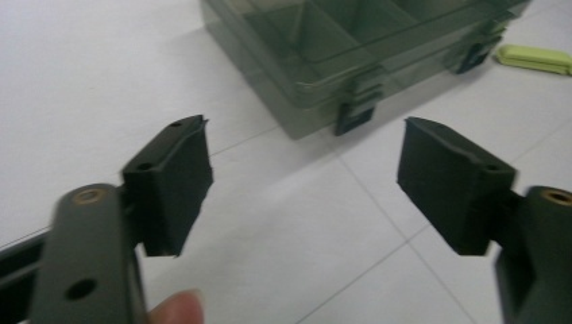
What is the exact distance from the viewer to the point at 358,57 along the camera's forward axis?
148 millimetres

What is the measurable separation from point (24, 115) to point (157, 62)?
0.259ft

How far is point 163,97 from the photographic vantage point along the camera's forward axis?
17.9cm

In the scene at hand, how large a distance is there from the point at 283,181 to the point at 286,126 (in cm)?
3.4

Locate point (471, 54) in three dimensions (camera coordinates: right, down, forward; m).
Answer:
(0.130, -0.075, 0.203)

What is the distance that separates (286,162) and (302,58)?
56mm

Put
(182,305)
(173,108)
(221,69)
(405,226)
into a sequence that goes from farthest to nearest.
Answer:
(221,69), (173,108), (405,226), (182,305)

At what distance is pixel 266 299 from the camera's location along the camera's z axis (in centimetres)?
12.7

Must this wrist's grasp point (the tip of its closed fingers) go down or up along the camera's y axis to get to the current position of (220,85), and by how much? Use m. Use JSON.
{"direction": "up", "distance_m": 0.045}

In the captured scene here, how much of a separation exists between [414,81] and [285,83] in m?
0.108

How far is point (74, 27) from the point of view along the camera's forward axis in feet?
0.669

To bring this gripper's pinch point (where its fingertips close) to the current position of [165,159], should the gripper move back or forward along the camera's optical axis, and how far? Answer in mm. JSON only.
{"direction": "back", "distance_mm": 30}

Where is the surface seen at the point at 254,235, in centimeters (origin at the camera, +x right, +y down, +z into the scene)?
(-1.5, 3.5, 14.1)

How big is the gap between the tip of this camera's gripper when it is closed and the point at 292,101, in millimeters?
42

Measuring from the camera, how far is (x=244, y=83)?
0.634ft

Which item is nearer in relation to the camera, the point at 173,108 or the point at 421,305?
the point at 421,305

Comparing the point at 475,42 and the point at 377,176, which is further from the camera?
the point at 475,42

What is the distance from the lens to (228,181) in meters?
0.154

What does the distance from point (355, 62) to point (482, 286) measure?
4.90 inches

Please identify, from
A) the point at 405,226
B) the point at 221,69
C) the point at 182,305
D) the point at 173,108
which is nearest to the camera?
the point at 182,305

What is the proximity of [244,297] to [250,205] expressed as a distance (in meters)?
0.043

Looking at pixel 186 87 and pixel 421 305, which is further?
pixel 186 87

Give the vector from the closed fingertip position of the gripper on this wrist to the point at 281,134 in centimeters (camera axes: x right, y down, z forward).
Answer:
(-0.8, -1.2, 6.7)

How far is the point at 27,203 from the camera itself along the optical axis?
13.7 cm

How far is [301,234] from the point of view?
0.471 feet

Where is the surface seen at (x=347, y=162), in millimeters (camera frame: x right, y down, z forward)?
(35, 0, 169)

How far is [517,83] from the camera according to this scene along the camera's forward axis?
226mm
